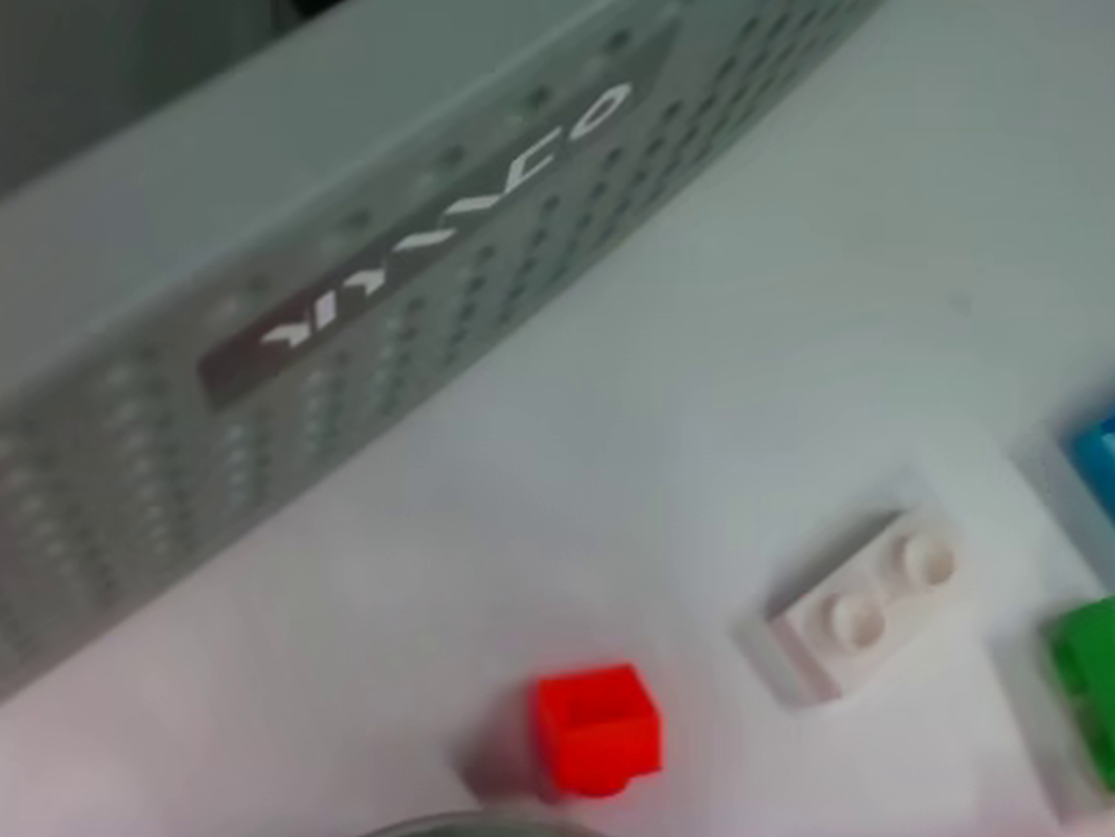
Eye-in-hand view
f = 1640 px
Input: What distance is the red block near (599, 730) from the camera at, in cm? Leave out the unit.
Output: 23.3
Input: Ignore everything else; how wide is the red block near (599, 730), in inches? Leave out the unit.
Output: 0.7
